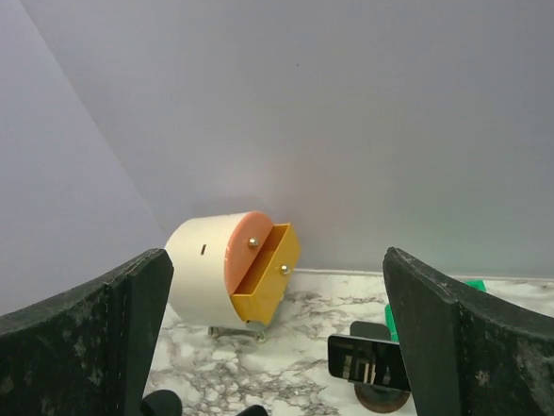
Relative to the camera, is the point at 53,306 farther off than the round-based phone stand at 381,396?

no

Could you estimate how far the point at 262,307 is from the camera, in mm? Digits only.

682

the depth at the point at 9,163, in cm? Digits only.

75.5

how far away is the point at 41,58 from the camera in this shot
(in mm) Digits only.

823

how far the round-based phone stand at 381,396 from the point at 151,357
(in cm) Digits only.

58.0

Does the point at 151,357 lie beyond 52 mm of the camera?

yes

